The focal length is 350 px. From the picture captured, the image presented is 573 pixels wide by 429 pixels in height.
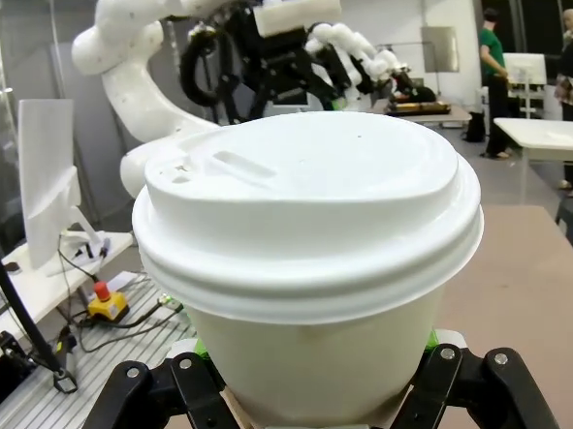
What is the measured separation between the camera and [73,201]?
3.131 feet

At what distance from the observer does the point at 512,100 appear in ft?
11.73

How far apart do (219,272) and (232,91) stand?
33.5 cm

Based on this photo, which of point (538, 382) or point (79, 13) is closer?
point (538, 382)

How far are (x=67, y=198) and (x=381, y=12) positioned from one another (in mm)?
5524

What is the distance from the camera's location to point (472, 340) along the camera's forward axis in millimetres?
391

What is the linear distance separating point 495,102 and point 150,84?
3914 millimetres

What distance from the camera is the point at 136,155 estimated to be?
1.984ft

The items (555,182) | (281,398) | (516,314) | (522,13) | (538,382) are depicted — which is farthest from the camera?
(522,13)

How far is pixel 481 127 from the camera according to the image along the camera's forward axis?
13.524ft

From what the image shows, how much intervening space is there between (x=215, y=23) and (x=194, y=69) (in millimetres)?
69

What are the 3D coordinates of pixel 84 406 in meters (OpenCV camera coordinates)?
(-0.399, 0.375, 0.539)

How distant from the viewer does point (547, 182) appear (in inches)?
109.15

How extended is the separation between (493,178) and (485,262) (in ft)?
9.57

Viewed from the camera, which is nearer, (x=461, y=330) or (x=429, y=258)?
(x=429, y=258)

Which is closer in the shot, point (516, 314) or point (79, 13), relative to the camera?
point (516, 314)

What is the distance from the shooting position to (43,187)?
725 mm

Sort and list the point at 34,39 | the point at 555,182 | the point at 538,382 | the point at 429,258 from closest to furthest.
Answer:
the point at 429,258 < the point at 538,382 < the point at 34,39 < the point at 555,182

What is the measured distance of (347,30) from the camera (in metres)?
1.81

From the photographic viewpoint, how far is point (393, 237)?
61 mm

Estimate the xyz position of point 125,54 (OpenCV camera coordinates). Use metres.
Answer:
(-0.348, -0.343, 0.652)

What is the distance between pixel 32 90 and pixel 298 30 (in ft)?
10.94

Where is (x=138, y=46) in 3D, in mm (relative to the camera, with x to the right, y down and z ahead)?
(-324, -363, 660)
